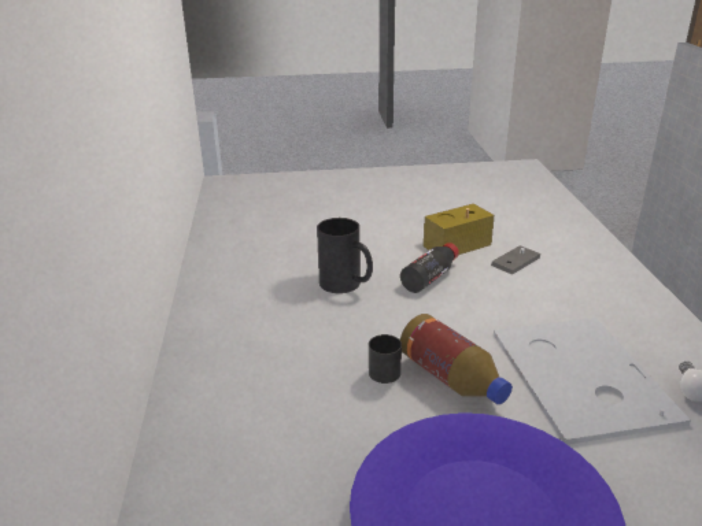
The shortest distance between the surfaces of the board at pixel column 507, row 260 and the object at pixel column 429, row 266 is 2 inches.
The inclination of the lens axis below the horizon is 29°.
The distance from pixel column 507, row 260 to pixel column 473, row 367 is 14 inches.
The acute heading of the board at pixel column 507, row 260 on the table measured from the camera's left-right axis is 43°.
